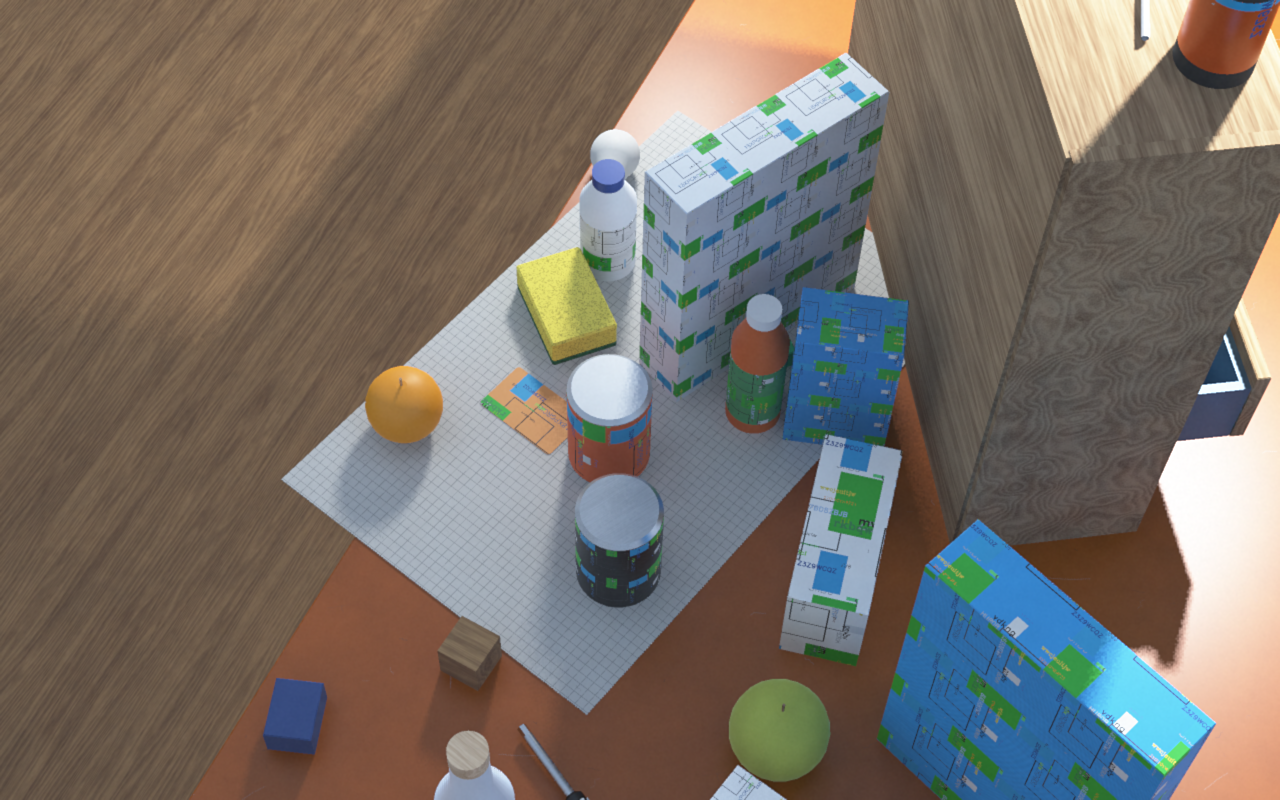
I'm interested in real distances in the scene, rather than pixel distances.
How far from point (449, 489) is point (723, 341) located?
0.281 m

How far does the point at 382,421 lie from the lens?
1.798 m

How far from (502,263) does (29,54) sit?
83.8 centimetres

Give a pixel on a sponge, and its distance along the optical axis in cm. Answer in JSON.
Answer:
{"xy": [566, 305], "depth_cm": 188.5}

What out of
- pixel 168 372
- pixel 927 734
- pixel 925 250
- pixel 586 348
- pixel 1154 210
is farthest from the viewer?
pixel 168 372

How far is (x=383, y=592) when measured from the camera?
1.759m

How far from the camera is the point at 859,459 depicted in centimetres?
172.7

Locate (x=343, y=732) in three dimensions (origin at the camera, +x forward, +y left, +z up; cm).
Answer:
(168.7, 24.6, -27.6)

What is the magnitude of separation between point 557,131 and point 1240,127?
1.784 meters

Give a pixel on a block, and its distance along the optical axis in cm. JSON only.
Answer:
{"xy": [295, 716], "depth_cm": 166.2}

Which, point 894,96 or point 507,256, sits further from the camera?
point 507,256

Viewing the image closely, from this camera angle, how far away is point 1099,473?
1.706 meters

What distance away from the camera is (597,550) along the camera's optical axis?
167.2cm

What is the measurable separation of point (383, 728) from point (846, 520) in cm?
42.3

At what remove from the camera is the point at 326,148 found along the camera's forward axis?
3029 millimetres

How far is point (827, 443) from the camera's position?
1735 millimetres

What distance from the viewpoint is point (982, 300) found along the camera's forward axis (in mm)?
1598

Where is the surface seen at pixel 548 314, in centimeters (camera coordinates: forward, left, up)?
(187.9, 8.5, 7.9)

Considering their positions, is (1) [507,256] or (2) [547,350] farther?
(1) [507,256]
